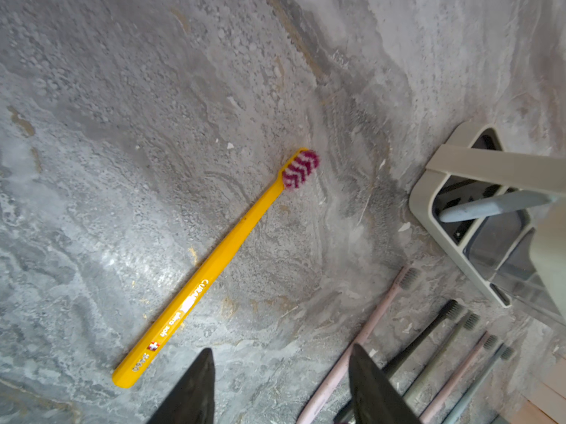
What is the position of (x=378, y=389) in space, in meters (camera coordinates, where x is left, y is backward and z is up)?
(-0.027, -0.070, -0.047)

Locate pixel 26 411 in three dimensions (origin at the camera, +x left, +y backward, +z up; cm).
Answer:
(14.9, -14.2, -10.9)

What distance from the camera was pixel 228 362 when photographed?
0.610 ft

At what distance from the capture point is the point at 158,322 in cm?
15.0

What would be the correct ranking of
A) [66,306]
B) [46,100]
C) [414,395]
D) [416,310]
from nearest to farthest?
[46,100] → [66,306] → [416,310] → [414,395]

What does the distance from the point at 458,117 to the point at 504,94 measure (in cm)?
4.9

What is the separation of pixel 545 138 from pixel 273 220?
0.925 feet

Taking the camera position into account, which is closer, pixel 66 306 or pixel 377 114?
pixel 66 306

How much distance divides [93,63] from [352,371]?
0.514ft

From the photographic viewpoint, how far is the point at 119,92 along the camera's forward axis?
114mm

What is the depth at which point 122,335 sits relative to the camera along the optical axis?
149 millimetres

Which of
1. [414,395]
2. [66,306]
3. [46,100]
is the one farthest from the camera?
[414,395]

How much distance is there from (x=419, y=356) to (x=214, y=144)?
31.4 cm

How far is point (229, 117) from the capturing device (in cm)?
13.4

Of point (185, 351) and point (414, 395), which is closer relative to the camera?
point (185, 351)

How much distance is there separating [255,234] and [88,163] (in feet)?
0.30

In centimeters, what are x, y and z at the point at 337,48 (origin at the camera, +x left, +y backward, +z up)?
(-3.1, -14.4, 8.7)

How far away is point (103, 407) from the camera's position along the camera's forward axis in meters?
0.16

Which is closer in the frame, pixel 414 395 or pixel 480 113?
pixel 480 113

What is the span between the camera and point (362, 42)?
14.8 cm

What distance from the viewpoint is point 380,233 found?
0.20 m

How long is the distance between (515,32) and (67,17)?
28.0cm

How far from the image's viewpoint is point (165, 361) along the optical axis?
16.6 cm
